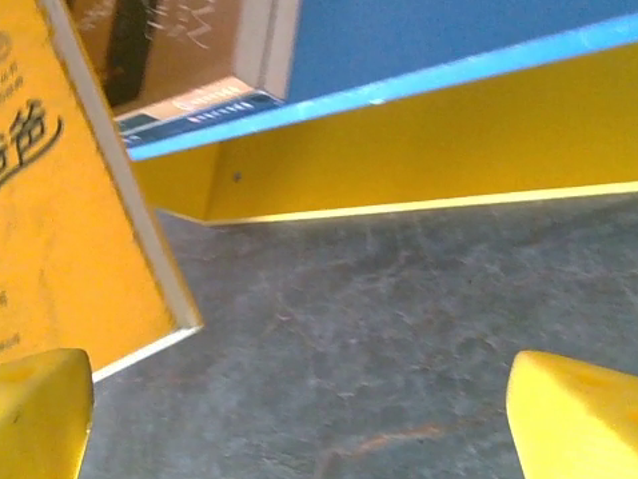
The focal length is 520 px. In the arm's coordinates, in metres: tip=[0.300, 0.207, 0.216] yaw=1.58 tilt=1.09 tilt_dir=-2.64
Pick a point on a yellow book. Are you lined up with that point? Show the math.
Yellow book: pixel (18, 244)
Going straight down, the gripper lands at: (601, 405)
Error right in the picture ≈ -0.093 m
Error up in the picture ≈ 0.039 m
Picture right, in the arm's axes = (cos(yaw), sin(yaw)) = (cos(1.58), sin(1.58)) = (-0.009, 1.000)
Picture up, in the arm's axes = (-sin(yaw), cos(yaw)) = (-1.000, -0.009)
Move = error right × picture right + error up × picture up = -0.093 × (-0.009, 1.000) + 0.039 × (-1.000, -0.009) = (-0.038, -0.093) m
Goal = tip + move = (0.300, 0.207) + (-0.038, -0.093) = (0.262, 0.114) m
Length of the move = √((-0.038)² + (-0.093)²) = 0.100 m
Lined up (within 0.02 m)? 0.100 ≥ 0.02, so no
